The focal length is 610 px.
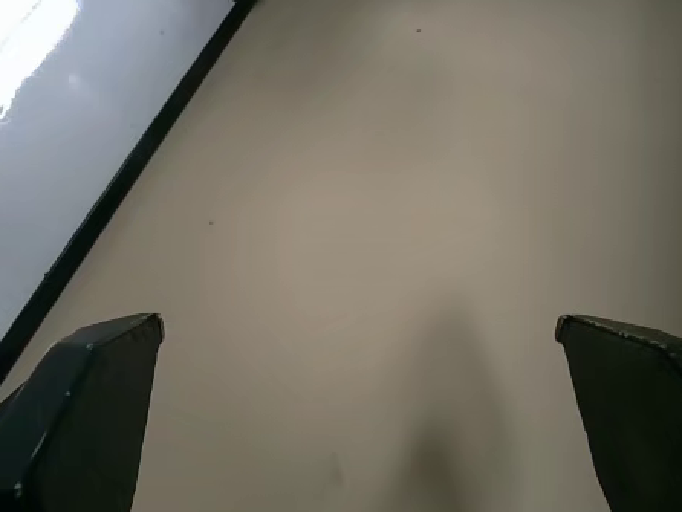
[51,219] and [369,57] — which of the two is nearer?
[51,219]

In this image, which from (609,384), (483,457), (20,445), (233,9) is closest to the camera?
(20,445)

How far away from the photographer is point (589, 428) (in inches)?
3.74

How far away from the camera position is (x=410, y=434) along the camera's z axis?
0.415 feet

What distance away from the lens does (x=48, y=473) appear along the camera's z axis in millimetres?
59

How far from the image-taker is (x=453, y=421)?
0.421 feet

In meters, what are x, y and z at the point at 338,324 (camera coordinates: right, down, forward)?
(-0.001, 0.016, 0.140)

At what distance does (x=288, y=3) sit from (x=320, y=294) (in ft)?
0.342

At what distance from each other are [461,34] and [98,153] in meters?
0.117

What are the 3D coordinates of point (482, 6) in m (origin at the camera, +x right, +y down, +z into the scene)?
(0.046, -0.081, 0.202)

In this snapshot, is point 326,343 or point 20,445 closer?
point 20,445

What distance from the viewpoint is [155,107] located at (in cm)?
15.9

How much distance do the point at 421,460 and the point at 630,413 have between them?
51mm

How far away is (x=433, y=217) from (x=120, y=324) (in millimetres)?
89

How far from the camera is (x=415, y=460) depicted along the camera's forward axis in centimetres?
12.4

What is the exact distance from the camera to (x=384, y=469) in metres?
0.122

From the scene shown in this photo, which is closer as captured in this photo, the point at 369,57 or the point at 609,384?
the point at 609,384

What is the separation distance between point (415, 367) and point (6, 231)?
9.5 centimetres

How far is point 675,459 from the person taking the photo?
73mm

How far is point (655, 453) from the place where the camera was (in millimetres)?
77

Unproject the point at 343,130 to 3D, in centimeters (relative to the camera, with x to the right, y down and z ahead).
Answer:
(0.0, -3.5, 17.2)

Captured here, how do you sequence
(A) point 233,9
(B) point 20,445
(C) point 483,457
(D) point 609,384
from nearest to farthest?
1. (B) point 20,445
2. (D) point 609,384
3. (C) point 483,457
4. (A) point 233,9
